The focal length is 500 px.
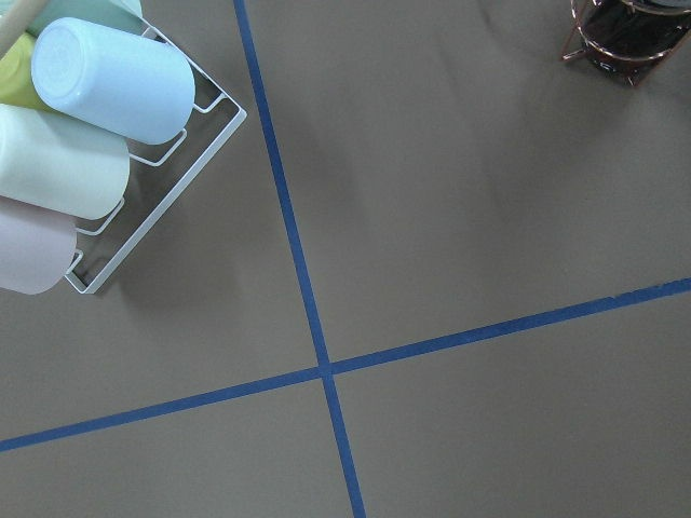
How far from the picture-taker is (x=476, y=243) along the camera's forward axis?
40.8cm

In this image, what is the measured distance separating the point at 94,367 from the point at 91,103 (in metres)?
0.265

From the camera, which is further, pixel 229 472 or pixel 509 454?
pixel 229 472

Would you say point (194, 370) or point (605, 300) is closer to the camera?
point (605, 300)

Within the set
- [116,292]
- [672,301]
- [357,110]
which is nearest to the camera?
[672,301]

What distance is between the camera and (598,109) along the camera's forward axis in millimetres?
396

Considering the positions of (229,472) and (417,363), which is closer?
(417,363)

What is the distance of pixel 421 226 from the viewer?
41.9cm

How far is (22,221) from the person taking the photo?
35.7 centimetres

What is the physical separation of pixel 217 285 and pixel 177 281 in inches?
1.58

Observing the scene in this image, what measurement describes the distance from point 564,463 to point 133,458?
0.370m

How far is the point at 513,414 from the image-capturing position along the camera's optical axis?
39.3 centimetres

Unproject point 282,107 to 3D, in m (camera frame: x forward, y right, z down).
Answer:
(0.453, -0.057, -0.140)

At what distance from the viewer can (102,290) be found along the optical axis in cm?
47.8

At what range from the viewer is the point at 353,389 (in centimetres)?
42.1

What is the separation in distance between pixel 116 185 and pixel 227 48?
18.3 centimetres

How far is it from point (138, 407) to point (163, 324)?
0.080 metres

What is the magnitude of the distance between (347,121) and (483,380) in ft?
0.807

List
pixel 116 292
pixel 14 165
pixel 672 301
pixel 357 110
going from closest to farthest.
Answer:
pixel 14 165 < pixel 672 301 < pixel 357 110 < pixel 116 292

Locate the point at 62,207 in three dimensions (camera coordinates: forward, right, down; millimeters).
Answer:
(362, -205, -39)

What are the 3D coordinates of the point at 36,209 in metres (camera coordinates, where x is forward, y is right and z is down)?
(0.367, -0.227, -0.038)

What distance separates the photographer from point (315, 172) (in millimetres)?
442

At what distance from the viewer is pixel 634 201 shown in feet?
1.265
